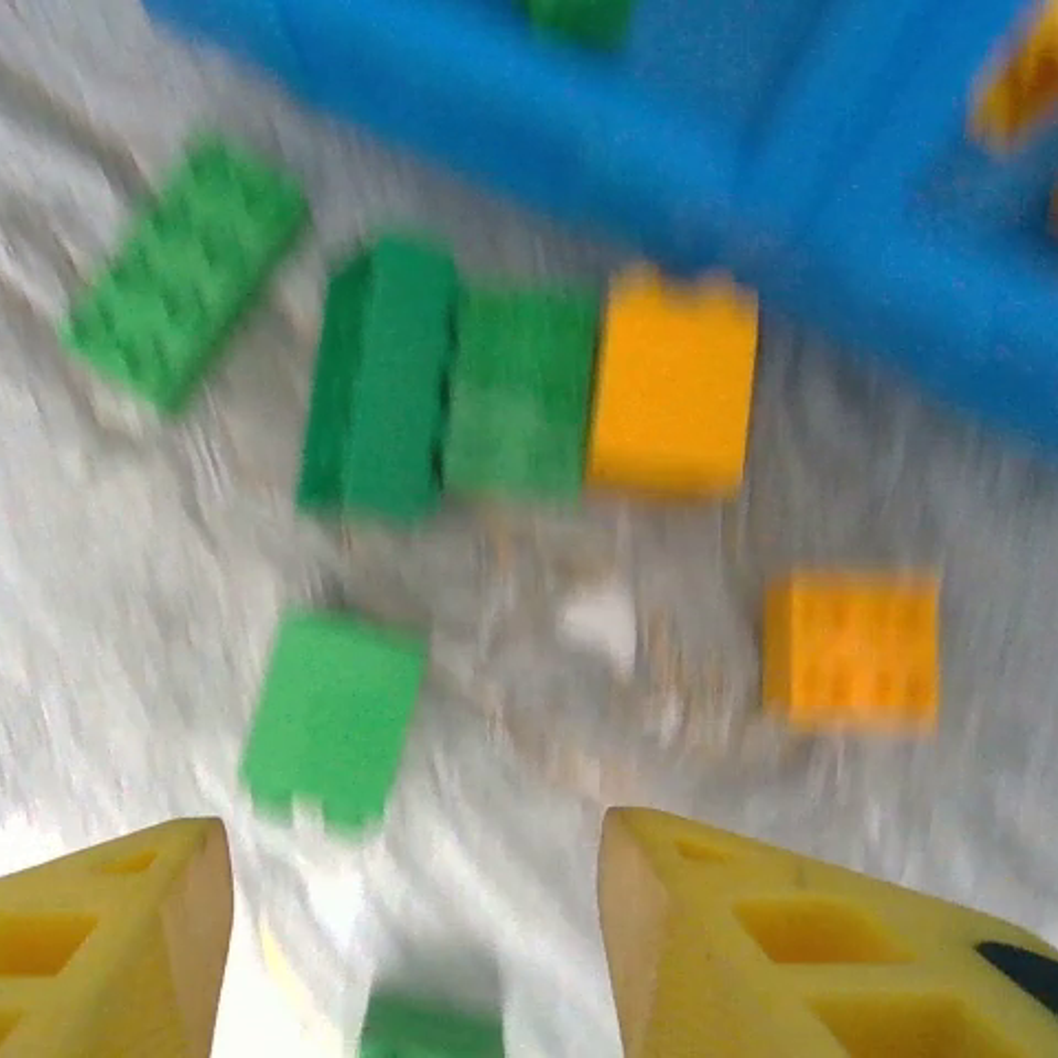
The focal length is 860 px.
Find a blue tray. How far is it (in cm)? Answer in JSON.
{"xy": [770, 142], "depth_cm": 15.4}
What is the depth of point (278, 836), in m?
0.207
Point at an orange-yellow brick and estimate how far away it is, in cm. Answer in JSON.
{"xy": [682, 342], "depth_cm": 18.4}
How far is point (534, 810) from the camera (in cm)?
20.4
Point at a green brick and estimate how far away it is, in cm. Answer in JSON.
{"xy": [402, 1026], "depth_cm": 18.7}
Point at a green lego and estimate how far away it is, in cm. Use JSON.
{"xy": [208, 241], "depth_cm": 20.5}
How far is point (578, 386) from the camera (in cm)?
19.5
